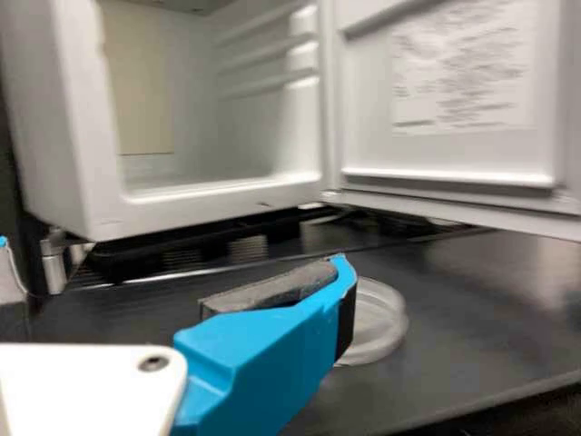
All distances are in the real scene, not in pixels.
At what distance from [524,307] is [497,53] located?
0.706ft

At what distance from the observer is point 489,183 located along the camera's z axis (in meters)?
0.37

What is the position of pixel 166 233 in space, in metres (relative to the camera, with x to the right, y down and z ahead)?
(-0.134, 0.021, 0.451)

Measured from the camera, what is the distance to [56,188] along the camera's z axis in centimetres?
43.0

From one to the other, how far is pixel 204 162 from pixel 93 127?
1.421ft

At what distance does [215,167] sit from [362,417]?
2.225 feet

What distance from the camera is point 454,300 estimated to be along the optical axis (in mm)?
321

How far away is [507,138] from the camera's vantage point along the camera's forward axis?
35.6 cm

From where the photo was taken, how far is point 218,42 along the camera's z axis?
0.75 metres

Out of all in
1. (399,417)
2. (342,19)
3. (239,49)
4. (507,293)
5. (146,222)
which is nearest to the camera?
(399,417)

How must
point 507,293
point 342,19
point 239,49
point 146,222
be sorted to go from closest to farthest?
point 507,293 → point 146,222 → point 342,19 → point 239,49

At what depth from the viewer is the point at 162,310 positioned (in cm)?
33.7

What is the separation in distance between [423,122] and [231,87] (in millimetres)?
418

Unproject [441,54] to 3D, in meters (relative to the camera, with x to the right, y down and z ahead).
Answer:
(0.153, -0.160, 0.408)

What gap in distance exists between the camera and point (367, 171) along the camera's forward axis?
1.718ft

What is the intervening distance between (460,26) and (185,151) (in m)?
0.53

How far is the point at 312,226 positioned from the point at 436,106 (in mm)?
274

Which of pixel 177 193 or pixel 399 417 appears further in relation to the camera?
pixel 177 193

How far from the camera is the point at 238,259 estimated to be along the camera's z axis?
1.547ft

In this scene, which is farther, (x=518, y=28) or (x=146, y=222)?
(x=146, y=222)

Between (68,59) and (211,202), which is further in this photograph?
(211,202)

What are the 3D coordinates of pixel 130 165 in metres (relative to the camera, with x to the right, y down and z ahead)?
(-0.276, -0.086, 0.717)

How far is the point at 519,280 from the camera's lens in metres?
0.35
